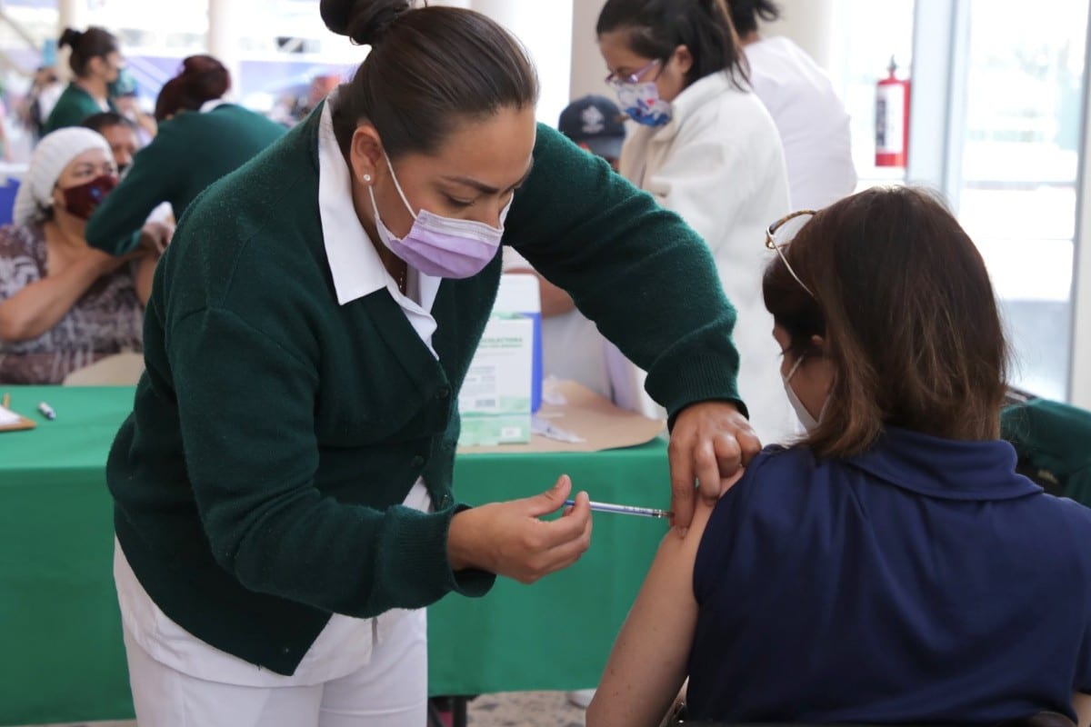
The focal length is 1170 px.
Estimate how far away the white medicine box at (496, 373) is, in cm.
202.0
